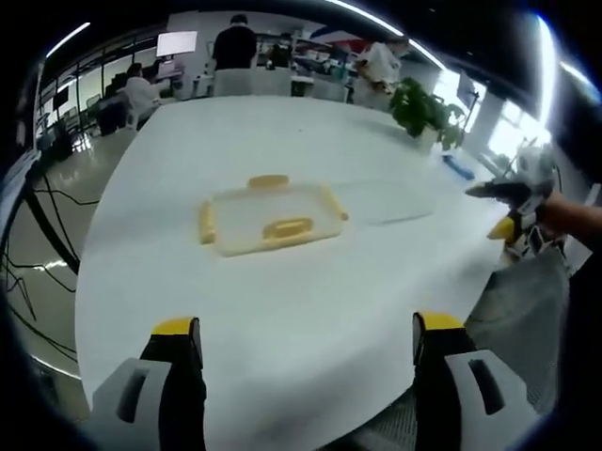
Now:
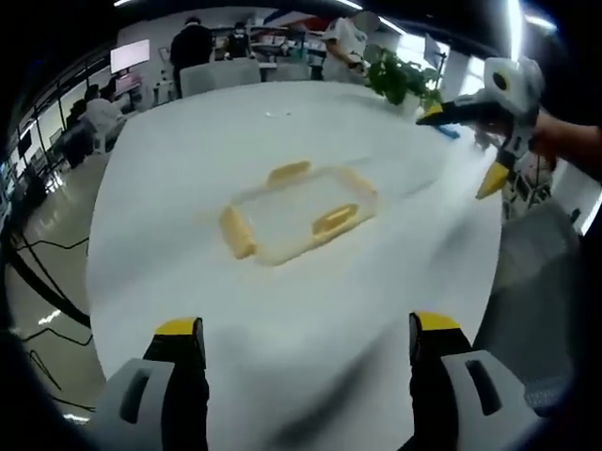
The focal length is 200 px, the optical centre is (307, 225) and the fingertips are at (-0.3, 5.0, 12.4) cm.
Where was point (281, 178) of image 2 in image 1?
[261, 185]
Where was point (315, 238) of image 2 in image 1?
[265, 241]
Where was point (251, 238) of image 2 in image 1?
[214, 229]
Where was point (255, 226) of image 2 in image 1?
[221, 220]
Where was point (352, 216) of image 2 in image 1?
[308, 230]
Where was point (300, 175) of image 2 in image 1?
[280, 186]
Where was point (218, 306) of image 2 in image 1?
[169, 281]
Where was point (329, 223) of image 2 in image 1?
[280, 231]
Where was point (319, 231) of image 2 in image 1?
[269, 236]
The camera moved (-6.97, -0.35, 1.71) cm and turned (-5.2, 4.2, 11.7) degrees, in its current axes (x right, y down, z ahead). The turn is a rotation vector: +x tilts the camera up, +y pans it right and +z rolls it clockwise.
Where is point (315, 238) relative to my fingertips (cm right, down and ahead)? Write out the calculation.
Same point in image 1: (265, 241)
Lens distortion: small
With the camera's turn undone = (265, 241) rotated by (5.2, -4.2, -11.7) degrees = (252, 233)
Parallax in x = 252 − 315 = -63 px
Pixels from centre = 252 − 307 = -55 px
Depth = (focal length × move right − pixels from centre × move ahead) / parallax = (200 × (-6.97) − (-55) × 1.71) / (-63) = (-1394 − (-94.05)) / (-63) = -1299.95 / (-63) = 20.6 cm
Right of the camera = (x − centre x) × depth / focal length = (315 − 307) × 20.6 / 200 = 0.8 cm
Down from the camera = (y − centre y) × depth / focal length = (238 − 225) × 20.6 / 200 = 1.3 cm
From the fingertips = (right, down, depth) − fingertips = (0.8, 1.3, 20.6) − (-0.3, 5.0, 12.4) = (1.1, -3.7, 8.2) cm
Between the fingers? no
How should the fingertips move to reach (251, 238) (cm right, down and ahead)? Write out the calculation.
Same point in image 1: (214, 229)
Lens distortion: too large to triangulate
Estimated depth ≈ 20.5 cm
Right of the camera ≈ -5.9 cm
Down from the camera ≈ 1.4 cm
From the fingertips = (right, down, depth) − fingertips = (-5.9, 1.4, 20.5) − (-0.3, 5.0, 12.4) = (-5.6, -3.6, 8.1) cm
Between the fingers? no
